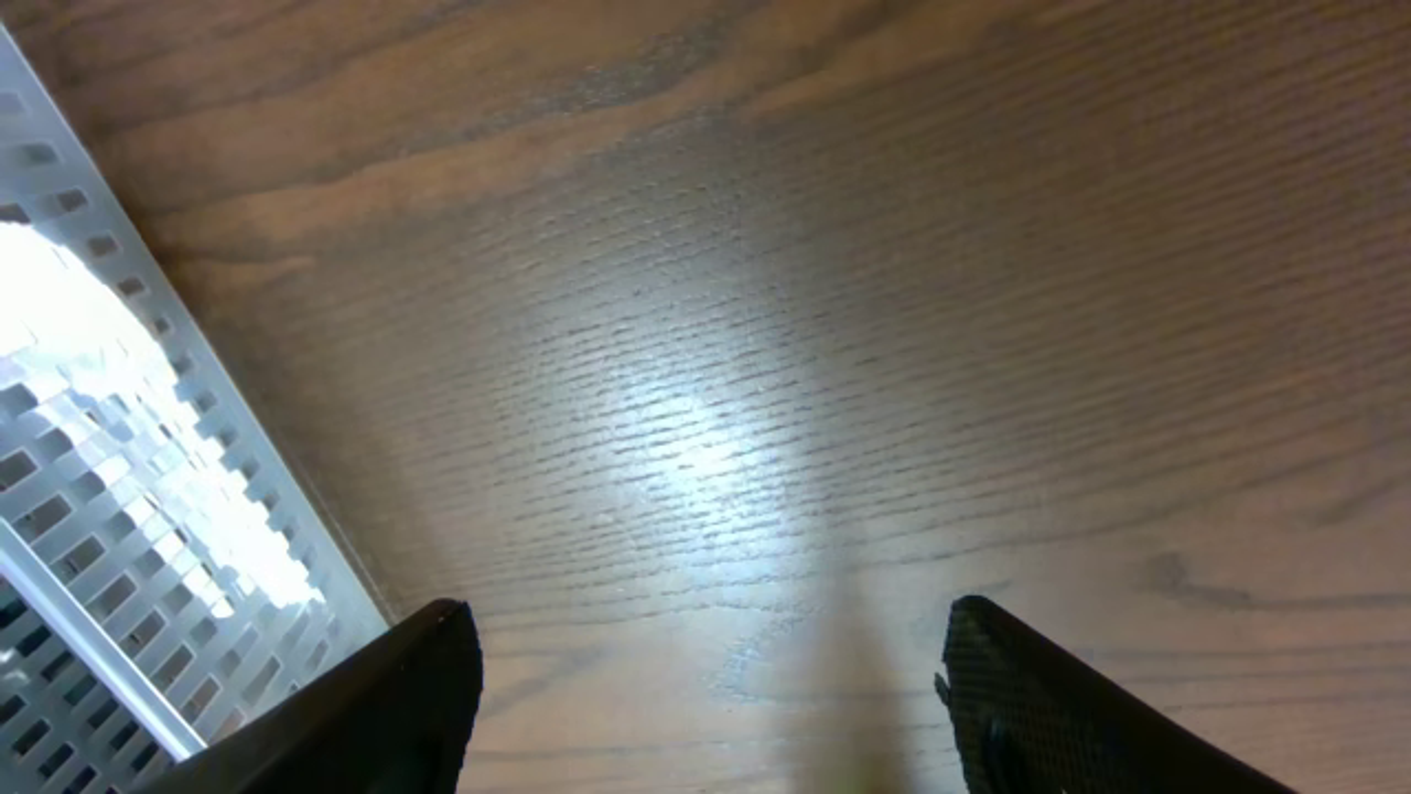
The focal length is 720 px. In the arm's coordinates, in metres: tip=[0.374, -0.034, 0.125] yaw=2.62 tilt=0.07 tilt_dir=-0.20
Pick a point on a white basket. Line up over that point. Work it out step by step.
White basket: pixel (91, 508)
Where the gripper would land: (730, 311)
Offset right in the picture ~ -0.180 m
Offset up in the picture ~ -0.044 m
Picture right, in the arm's axes = (cos(yaw), sin(yaw)) = (cos(2.62), sin(2.62)) = (-0.867, 0.498)
Picture up, in the arm's axes = (-sin(yaw), cos(yaw)) = (-0.498, -0.867)
Move = offset right * picture right + offset up * picture up = -0.180 * (-0.867, 0.498) + (-0.044) * (-0.498, -0.867) = (0.178, -0.051) m
New position = tip + move = (0.374, -0.034) + (0.178, -0.051) = (0.552, -0.085) m
Length of the move = sqrt(0.178**2 + (-0.051)**2) = 0.185 m
Lined up before moving (within 0.02 m)? 0.185 >= 0.02, so no
